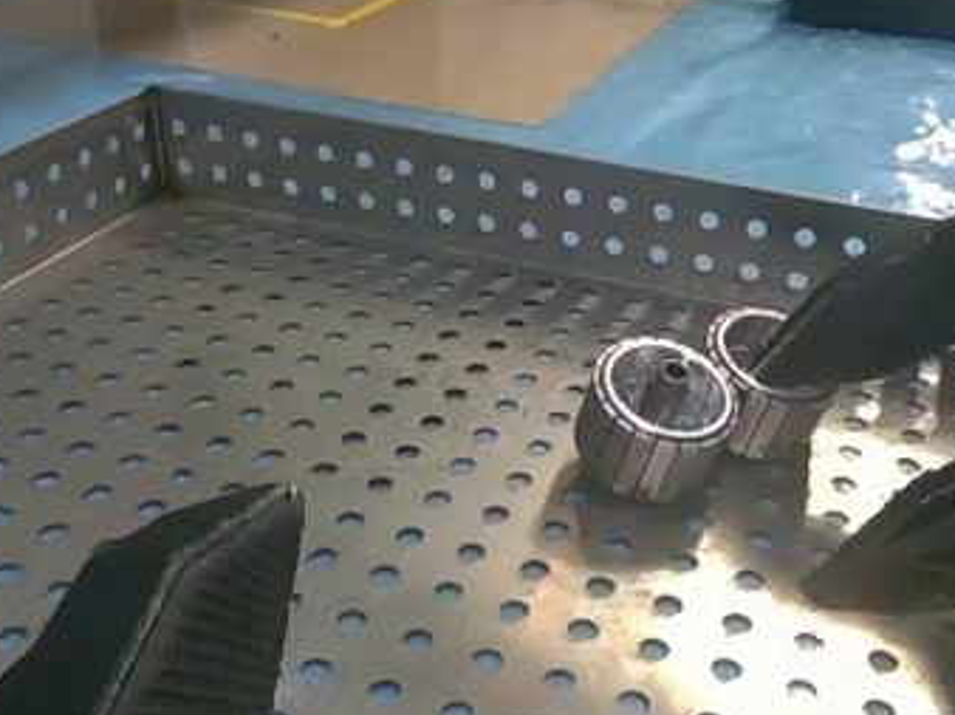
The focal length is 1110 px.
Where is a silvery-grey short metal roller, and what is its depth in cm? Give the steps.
Location: (654, 419)
Edge pixels: (630, 495), (681, 342)
Apparent size = √((681 - 630)² + (495 - 342)²) = 161 px
Real size ≈ 3.9 cm
Distance = focal length · real size / apparent size = 1110 · 3.9 / 161 = 26.9 cm
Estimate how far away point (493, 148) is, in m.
0.352
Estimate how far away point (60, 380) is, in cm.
29.0
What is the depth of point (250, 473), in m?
0.261
